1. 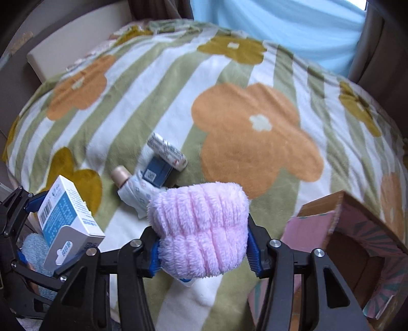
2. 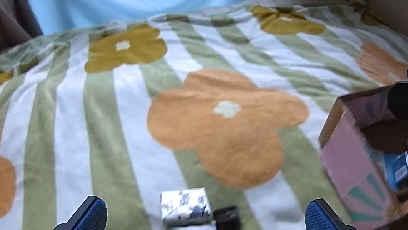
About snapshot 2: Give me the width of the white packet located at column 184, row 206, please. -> 62 millimeters.
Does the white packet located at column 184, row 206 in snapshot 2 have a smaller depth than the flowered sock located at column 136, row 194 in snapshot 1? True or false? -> False.
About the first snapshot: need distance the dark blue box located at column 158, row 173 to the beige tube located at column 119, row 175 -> 73 millimeters.
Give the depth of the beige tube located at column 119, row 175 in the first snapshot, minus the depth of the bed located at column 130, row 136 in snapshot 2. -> -154 millimeters.
